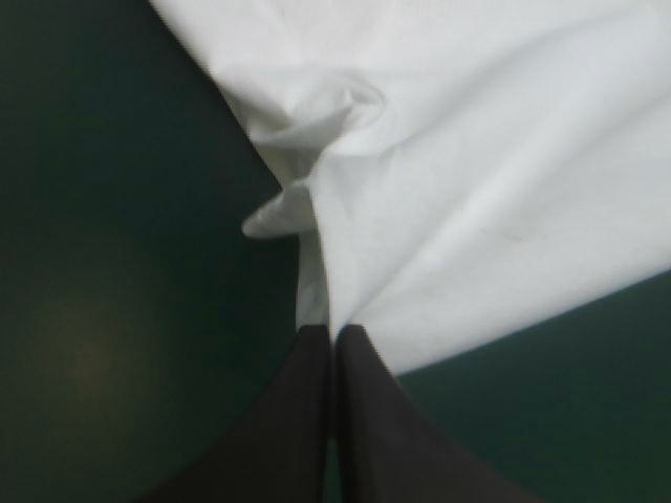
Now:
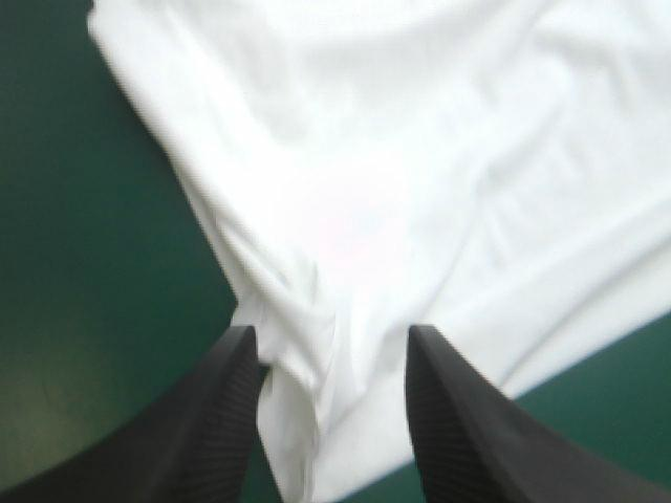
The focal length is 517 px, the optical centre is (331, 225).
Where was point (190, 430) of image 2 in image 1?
on the gripper
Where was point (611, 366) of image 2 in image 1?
out of view
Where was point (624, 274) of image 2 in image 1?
out of view
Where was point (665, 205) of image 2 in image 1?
out of view
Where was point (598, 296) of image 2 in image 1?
out of view
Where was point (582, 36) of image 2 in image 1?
out of view
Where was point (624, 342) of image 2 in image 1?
out of view
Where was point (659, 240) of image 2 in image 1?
out of view
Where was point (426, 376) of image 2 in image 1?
on the gripper
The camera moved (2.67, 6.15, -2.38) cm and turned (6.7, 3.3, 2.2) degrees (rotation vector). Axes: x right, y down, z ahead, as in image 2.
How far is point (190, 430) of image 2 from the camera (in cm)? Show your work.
In image 1: it moves with the camera, so can't triangulate
Estimated depth ≈ 7.5 cm
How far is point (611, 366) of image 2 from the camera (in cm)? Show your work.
In image 1: out of view, so can't triangulate
Estimated depth ≈ 30.4 cm
